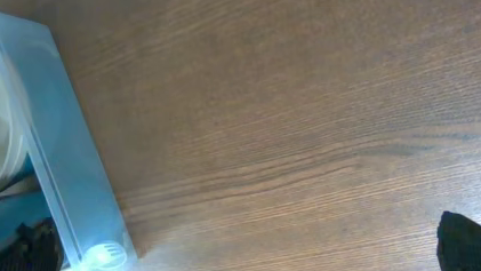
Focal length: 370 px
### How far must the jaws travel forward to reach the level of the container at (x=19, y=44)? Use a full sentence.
To be level with the container at (x=19, y=44), the gripper must still advance 27.8 cm.

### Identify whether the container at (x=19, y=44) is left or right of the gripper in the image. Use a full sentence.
Relative to the end effector, the container at (x=19, y=44) falls on the left.

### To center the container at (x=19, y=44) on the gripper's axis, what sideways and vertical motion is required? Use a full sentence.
It's 21.6 cm to the left and 2.7 cm down in the gripper's frame.

